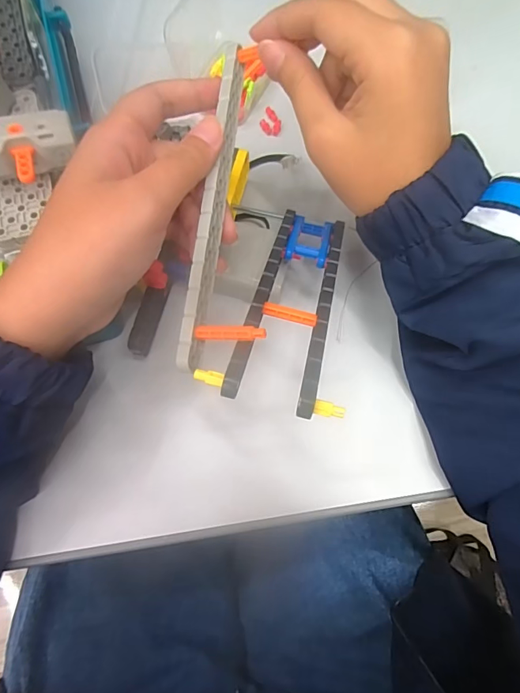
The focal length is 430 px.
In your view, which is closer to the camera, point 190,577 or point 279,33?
point 279,33

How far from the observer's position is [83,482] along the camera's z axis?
0.243 m

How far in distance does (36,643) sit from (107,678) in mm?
66

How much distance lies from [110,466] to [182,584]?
188 millimetres

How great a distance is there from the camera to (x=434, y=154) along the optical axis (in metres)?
0.197

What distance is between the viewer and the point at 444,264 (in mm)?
200

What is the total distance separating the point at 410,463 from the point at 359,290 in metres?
0.113

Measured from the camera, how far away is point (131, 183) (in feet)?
0.579

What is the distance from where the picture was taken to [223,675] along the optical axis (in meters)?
0.343

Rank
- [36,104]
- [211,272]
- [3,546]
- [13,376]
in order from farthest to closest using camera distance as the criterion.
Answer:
[36,104], [3,546], [211,272], [13,376]

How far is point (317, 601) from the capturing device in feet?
1.110

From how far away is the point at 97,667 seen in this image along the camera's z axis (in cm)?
33.2

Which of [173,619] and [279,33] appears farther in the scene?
[173,619]

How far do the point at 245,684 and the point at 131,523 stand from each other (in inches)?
8.59

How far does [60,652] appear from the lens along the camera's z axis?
0.341 meters

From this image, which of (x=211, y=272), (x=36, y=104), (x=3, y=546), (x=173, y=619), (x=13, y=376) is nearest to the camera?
(x=13, y=376)

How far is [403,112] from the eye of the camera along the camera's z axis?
0.183m

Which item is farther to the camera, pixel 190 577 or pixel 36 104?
pixel 190 577

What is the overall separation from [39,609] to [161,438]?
231 millimetres

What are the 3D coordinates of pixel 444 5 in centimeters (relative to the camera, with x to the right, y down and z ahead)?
(20.9, -38.6, 48.5)

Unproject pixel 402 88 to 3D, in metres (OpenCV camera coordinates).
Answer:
(0.059, -0.107, 0.178)

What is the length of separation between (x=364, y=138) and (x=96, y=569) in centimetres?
38.6

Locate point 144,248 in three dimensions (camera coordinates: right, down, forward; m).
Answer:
(-0.050, -0.043, 0.186)
